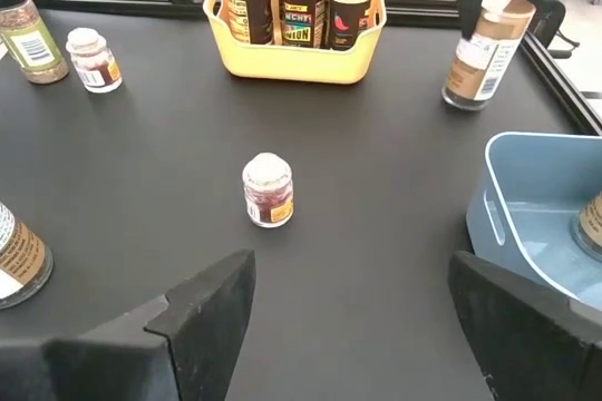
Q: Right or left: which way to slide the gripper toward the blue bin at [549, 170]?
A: Should be right.
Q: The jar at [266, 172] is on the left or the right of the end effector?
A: Hmm, left.
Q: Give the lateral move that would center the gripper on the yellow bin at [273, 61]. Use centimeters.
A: From here, 6.8cm to the left.
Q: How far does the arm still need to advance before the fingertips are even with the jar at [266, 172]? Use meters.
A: 0.174m along the approach axis.
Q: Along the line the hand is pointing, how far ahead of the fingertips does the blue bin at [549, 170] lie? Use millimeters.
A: About 212mm.
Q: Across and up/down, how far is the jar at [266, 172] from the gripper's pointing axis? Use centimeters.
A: It's 5.3cm to the left and 2.1cm down.
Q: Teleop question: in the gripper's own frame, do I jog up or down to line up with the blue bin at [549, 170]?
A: Go down.
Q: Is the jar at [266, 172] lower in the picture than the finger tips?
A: No.
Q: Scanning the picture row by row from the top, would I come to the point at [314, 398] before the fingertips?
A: No.
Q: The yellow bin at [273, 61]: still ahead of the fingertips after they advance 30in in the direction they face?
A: no
